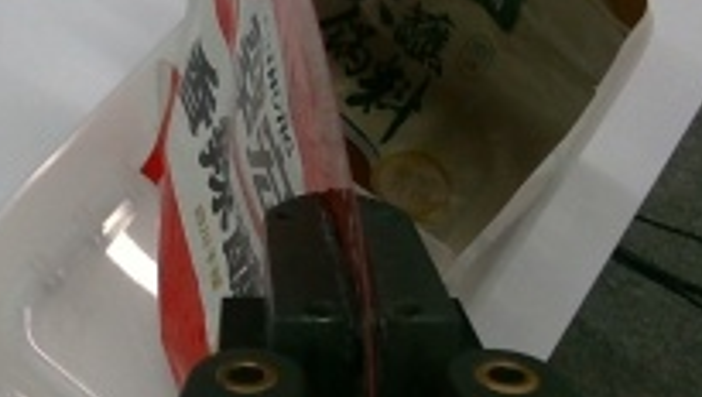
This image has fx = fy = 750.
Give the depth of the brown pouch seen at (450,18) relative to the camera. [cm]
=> ~22.3 cm
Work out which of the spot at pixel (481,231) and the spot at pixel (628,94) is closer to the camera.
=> the spot at pixel (481,231)
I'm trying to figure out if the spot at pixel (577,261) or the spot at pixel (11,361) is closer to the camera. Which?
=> the spot at pixel (11,361)
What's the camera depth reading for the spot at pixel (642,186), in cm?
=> ~34.2 cm
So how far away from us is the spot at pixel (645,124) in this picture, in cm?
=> ~35.5 cm
